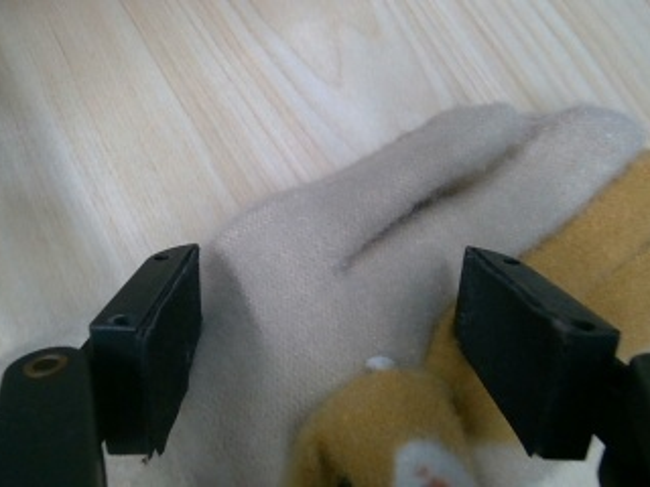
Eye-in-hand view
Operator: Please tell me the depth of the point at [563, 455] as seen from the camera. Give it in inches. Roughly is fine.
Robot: 3 in
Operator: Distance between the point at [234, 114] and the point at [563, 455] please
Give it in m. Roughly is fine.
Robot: 0.12 m
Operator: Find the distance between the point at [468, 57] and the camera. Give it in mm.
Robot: 152 mm
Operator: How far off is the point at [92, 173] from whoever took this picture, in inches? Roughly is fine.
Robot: 5 in
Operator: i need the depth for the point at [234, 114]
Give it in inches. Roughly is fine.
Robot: 6 in
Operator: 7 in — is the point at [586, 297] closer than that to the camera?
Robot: yes
